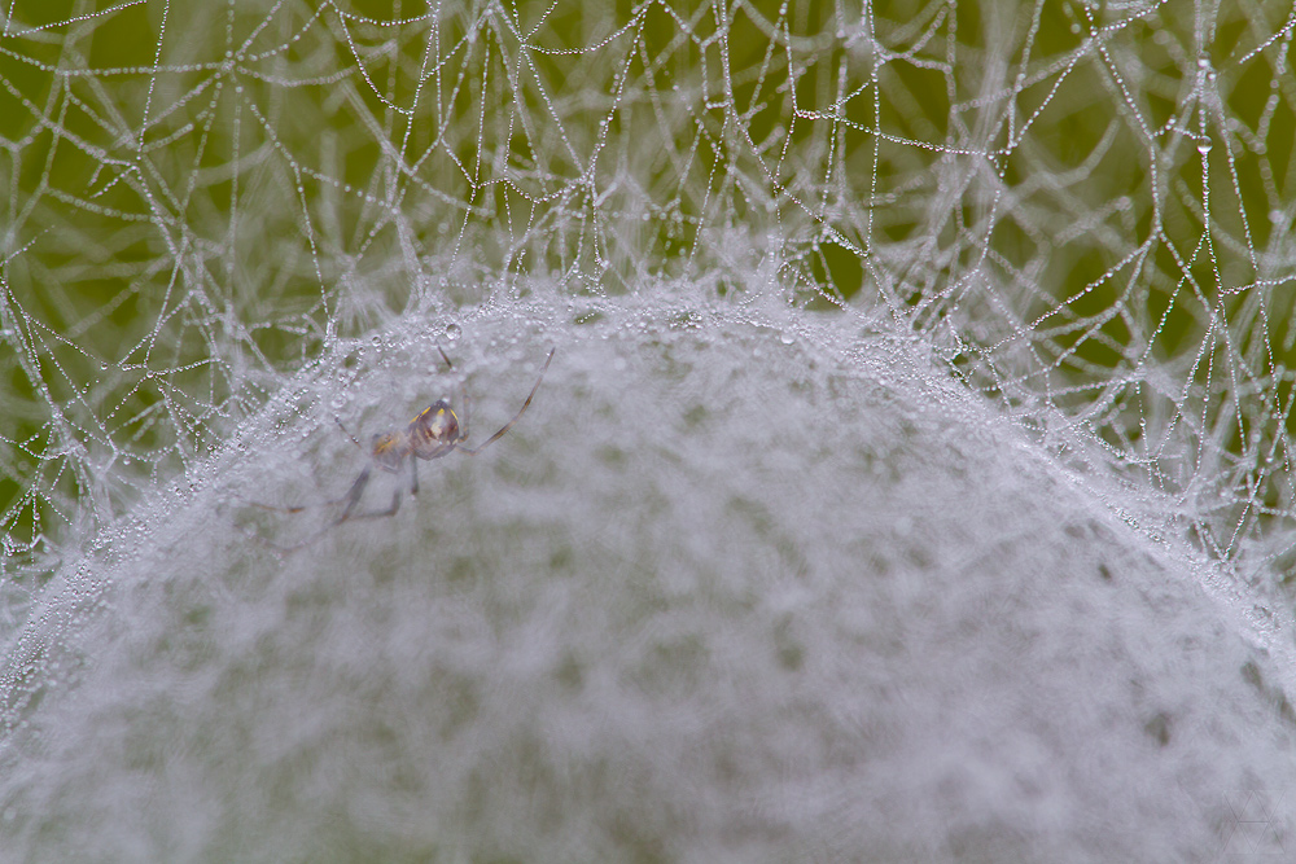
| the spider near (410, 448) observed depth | 3.6 cm |
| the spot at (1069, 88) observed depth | 3.7 cm |
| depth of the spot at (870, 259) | 3.7 cm |
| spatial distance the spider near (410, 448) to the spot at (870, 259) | 2.1 cm |
